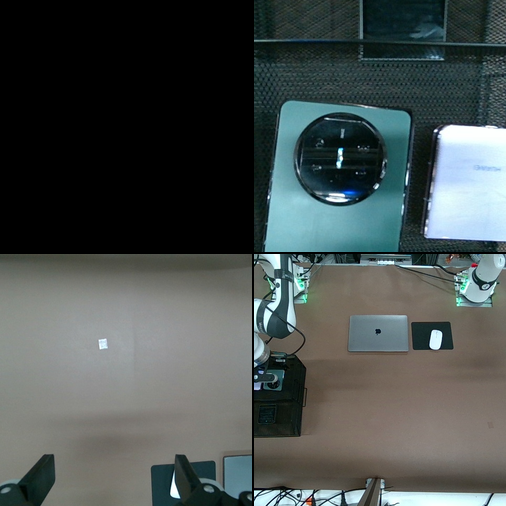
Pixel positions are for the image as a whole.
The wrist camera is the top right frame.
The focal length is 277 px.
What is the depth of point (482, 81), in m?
0.32
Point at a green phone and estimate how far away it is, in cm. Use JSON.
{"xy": [333, 227], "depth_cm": 13.7}
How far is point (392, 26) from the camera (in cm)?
22.3
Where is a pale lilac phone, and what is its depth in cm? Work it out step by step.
Position in the image: (482, 183)
Edge pixels: (475, 240), (489, 126)
Size in pixels = √((489 − 475)² + (240 − 126)²) = 115 px
Real size ≈ 8.4 cm
Depth = focal length × real size ÷ size in pixels = 277 × 8.4 ÷ 115 = 20.2 cm
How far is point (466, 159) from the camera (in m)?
0.19
